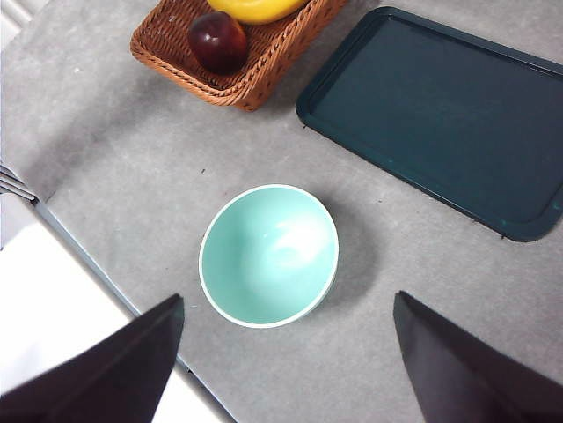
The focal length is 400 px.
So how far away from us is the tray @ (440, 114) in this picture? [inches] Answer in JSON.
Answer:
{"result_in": 14.9}
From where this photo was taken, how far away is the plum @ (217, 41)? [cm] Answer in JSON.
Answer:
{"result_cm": 42.9}
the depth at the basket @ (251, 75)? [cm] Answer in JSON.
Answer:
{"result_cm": 39.0}
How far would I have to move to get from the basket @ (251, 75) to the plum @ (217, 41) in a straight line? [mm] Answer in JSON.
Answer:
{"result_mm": 74}
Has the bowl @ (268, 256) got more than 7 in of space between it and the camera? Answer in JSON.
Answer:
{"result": true}
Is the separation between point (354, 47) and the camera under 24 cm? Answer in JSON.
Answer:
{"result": false}
